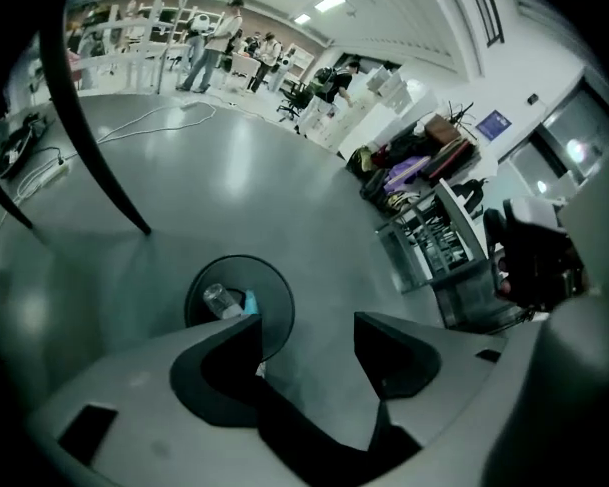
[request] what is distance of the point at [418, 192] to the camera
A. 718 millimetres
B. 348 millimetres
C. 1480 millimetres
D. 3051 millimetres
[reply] C. 1480 millimetres
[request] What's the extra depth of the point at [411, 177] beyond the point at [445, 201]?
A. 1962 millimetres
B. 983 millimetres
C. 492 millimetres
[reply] C. 492 millimetres
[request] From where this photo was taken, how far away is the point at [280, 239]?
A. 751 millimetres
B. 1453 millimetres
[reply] A. 751 millimetres
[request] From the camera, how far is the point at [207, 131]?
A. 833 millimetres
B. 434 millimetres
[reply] A. 833 millimetres
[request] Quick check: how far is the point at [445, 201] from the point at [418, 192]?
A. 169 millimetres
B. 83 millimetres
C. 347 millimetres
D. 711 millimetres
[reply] D. 711 millimetres
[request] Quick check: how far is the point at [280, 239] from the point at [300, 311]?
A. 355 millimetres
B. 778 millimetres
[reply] A. 355 millimetres
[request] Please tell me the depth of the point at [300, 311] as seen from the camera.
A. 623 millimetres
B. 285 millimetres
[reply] A. 623 millimetres
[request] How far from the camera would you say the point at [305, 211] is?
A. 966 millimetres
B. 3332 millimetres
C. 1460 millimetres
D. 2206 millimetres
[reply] A. 966 millimetres
